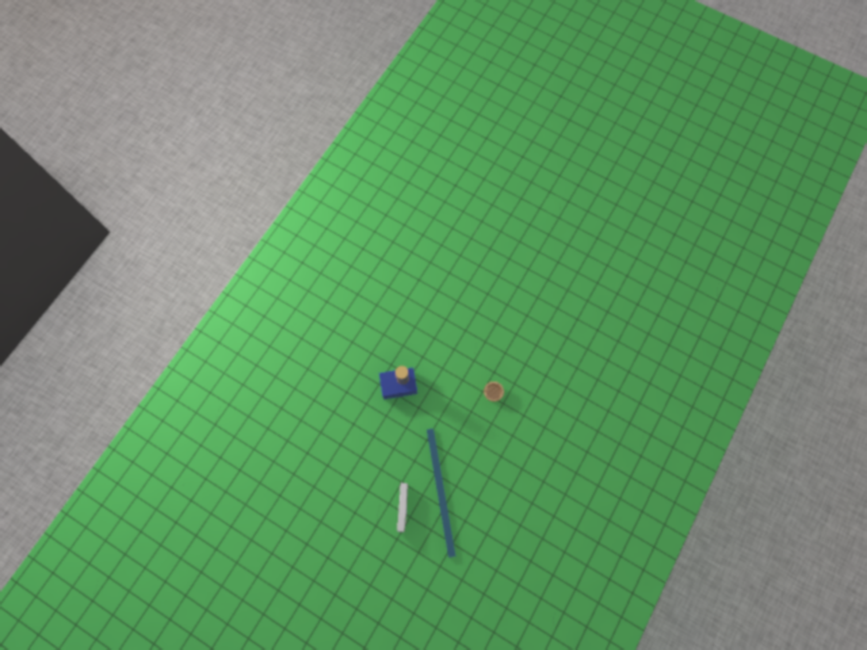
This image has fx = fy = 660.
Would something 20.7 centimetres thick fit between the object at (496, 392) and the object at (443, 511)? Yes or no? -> no
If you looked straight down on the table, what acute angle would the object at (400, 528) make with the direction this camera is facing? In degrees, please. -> 3
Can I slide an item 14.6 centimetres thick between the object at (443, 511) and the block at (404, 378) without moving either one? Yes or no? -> no
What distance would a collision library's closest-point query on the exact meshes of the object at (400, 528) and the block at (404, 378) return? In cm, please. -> 15.0
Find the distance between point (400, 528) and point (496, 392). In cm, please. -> 28.8
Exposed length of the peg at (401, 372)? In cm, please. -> 5.1
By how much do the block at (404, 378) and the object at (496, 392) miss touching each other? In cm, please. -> 11.8
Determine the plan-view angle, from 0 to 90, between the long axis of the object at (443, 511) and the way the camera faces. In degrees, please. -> 11
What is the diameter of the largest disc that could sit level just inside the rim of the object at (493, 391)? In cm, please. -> 2.9
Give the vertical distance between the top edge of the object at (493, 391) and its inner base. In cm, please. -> 1.4
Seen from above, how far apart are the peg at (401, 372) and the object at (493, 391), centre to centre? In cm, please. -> 16.1
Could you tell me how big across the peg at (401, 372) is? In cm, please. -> 2.1
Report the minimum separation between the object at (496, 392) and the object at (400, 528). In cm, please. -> 20.2
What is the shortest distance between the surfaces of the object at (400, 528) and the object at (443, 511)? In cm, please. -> 4.7
